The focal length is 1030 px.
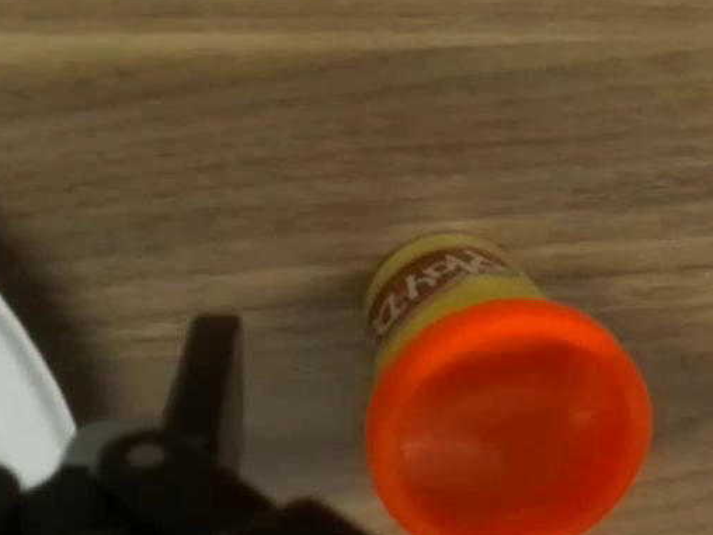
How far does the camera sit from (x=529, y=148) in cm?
22.3

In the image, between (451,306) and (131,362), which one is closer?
(451,306)

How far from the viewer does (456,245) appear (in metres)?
0.22

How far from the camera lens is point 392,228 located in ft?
0.74

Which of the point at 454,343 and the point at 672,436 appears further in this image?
the point at 672,436

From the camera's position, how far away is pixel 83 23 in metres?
0.20

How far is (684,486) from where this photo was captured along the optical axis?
26.7 cm

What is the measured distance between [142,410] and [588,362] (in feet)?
0.35

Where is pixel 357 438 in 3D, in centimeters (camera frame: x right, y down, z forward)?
(0.0, 4.1, 24.7)

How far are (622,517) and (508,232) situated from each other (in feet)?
0.29

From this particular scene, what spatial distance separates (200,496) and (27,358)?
4.18 inches

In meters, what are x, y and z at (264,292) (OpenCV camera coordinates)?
(-0.020, 0.005, 0.228)

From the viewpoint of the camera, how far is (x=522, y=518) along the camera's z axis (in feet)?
0.63

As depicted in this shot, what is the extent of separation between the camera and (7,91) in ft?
0.66

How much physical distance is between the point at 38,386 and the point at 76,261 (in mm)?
29

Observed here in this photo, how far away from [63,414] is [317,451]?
64mm

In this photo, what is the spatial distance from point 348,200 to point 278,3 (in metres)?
0.04

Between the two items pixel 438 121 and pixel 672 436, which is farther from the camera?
pixel 672 436

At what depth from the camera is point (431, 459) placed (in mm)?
186

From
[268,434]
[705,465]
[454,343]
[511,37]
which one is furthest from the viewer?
[705,465]

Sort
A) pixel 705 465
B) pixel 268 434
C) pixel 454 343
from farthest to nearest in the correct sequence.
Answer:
pixel 705 465 > pixel 268 434 > pixel 454 343

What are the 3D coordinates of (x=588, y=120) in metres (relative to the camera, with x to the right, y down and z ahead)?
(0.050, -0.032, 0.222)

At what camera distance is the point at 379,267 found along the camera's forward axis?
0.749 feet
